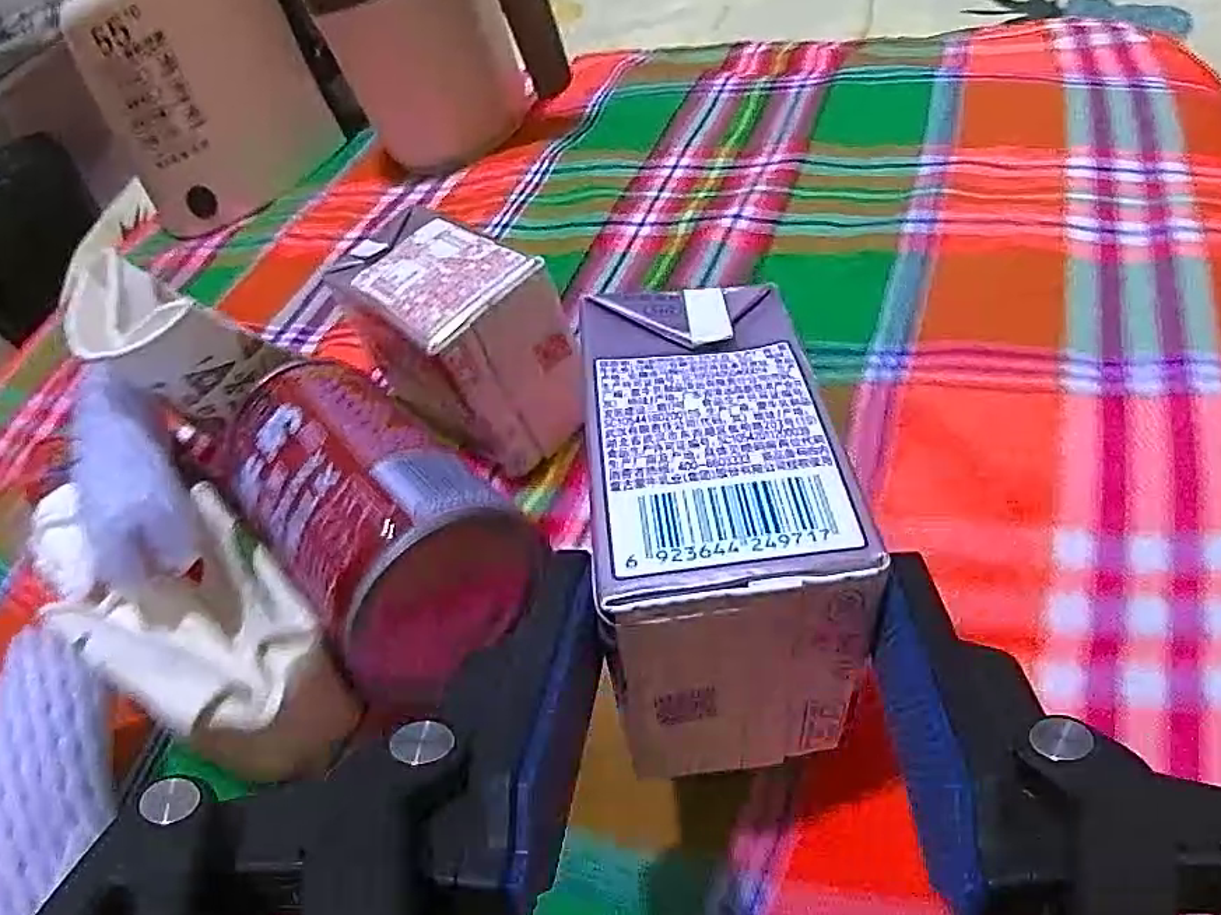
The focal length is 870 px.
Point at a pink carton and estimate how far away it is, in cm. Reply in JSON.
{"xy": [458, 321], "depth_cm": 20.0}
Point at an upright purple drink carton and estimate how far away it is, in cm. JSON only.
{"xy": [730, 516], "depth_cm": 11.2}
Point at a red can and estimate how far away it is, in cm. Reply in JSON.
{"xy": [374, 516], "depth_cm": 15.8}
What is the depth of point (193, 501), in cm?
19.0
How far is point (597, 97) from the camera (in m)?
0.391
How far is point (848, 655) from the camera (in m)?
0.117
